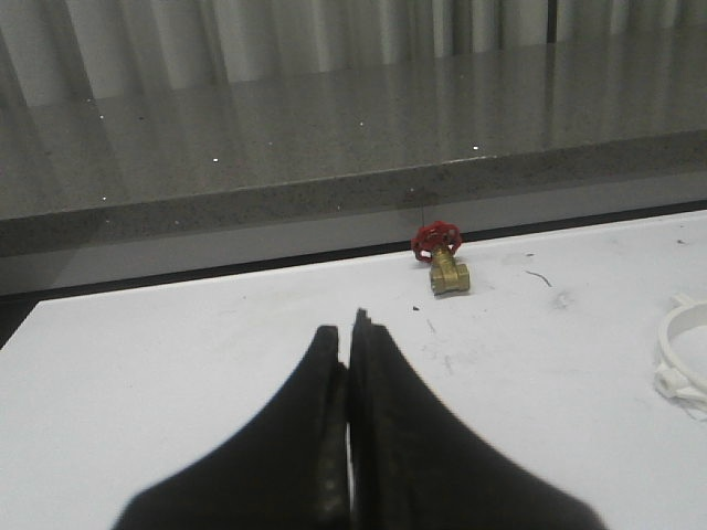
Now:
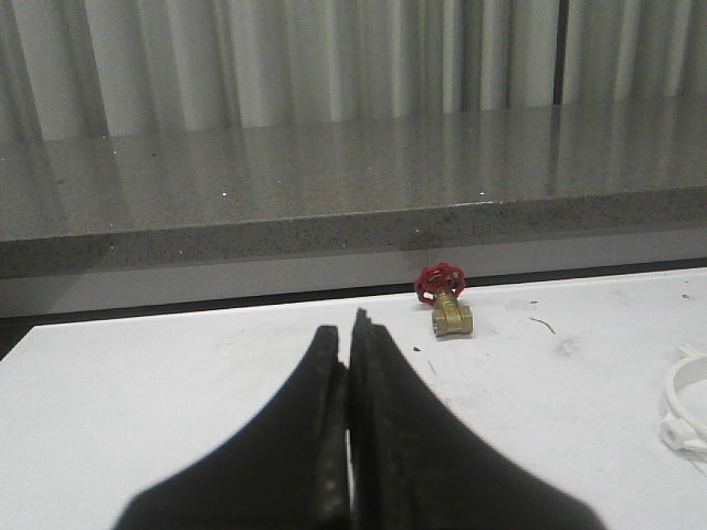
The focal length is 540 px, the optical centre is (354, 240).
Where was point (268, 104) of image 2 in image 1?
[254, 56]
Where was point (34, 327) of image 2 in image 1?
[39, 302]
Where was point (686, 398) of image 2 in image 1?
[679, 346]
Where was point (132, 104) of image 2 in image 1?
[113, 63]
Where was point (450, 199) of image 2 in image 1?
[444, 155]
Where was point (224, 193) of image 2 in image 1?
[216, 159]
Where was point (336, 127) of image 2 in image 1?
[325, 78]
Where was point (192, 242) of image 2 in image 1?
[187, 212]
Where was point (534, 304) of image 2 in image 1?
[530, 257]
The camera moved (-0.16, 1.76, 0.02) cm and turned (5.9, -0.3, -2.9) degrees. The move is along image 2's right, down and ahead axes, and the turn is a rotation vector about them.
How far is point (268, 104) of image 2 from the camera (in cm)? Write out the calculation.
In image 1: (254, 56)
Lens distortion: small
With the camera's turn undone = (254, 56) rotated by (-5.9, 0.3, 2.9) degrees = (268, 112)
Disparity in y = 112 − 104 = 8 px, too small to triangulate
Depth ≈ 114.2 cm
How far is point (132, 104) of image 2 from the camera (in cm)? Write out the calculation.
In image 1: (113, 63)
Lens distortion: small
With the camera's turn undone = (113, 63) rotated by (-5.9, 0.3, 2.9) degrees = (131, 112)
Disparity in y = 112 − 104 = 8 px, too small to triangulate
Depth ≈ 113.7 cm
